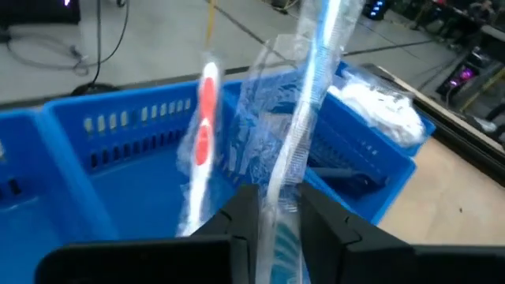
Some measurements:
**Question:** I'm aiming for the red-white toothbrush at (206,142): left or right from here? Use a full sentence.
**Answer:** The side of the gripper that the red-white toothbrush at (206,142) is on is the left.

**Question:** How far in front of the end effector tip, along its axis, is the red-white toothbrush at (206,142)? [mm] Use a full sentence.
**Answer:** The forward distance from the fingertips along the gripper's pointing direction to the red-white toothbrush at (206,142) is 62 millimetres.

